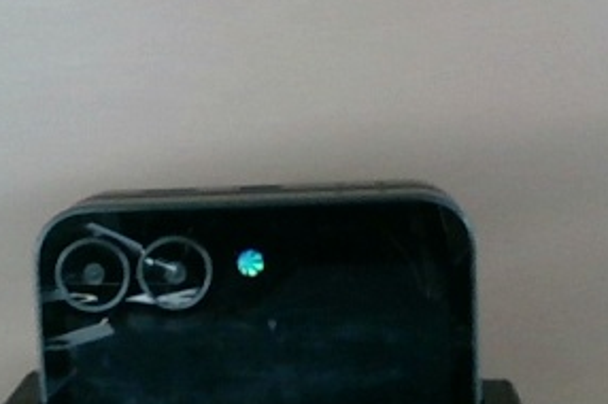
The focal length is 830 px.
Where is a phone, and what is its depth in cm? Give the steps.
Location: (260, 379)
Edges: (45, 401), (478, 388)
Span in pixels = √((478 - 45)² + (401 - 388)²) = 433 px
Actual span ≈ 7.2 cm
Distance = focal length × actual span / span in pixels = 830 × 7.2 / 433 = 13.8 cm
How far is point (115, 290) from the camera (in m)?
0.136
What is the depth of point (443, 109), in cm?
27.2
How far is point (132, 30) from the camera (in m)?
0.252
